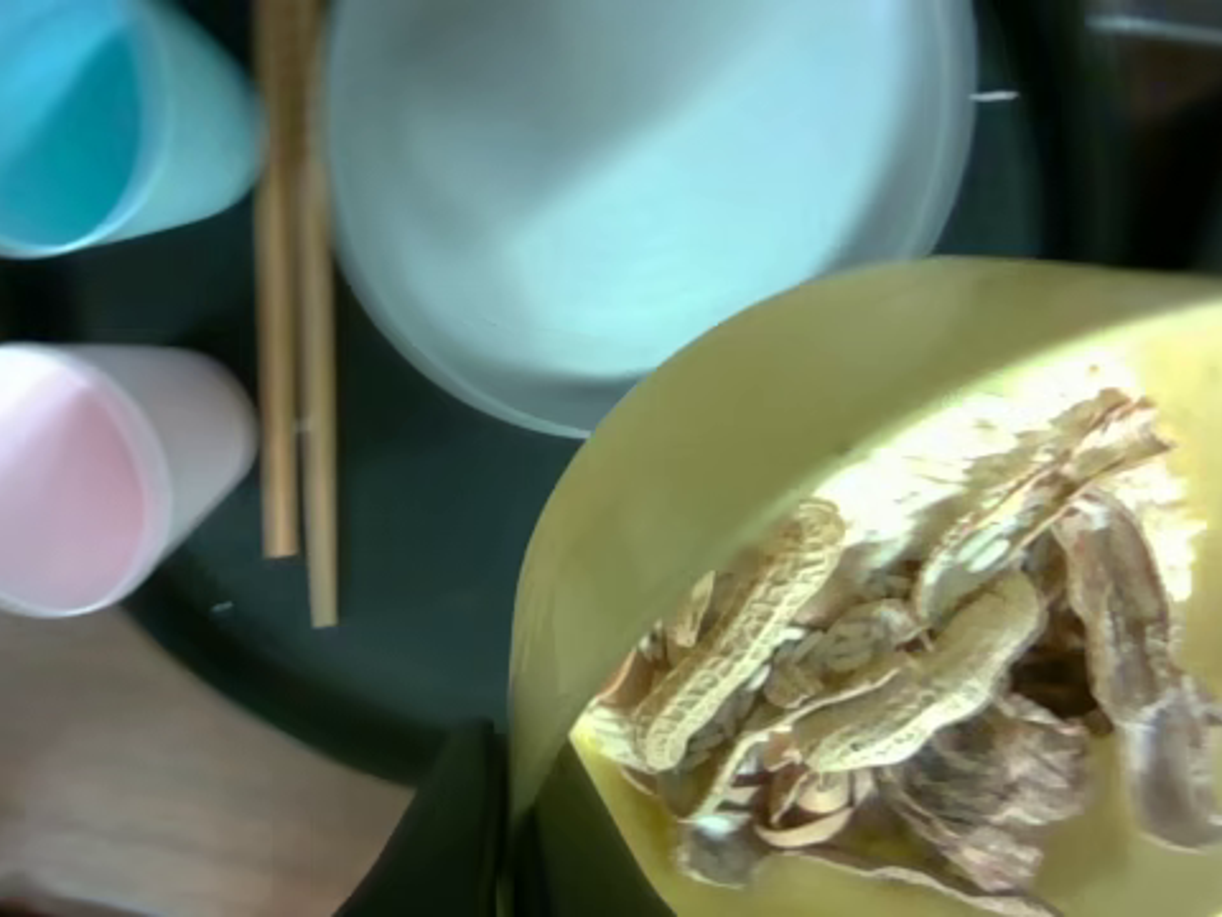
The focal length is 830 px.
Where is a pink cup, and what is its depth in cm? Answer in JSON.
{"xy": [75, 449], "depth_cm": 26.2}
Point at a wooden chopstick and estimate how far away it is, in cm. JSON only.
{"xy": [273, 199], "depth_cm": 27.9}
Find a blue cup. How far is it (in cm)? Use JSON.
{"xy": [59, 110], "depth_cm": 23.6}
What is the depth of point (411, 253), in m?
0.28
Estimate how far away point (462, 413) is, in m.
0.29
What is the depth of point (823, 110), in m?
0.25
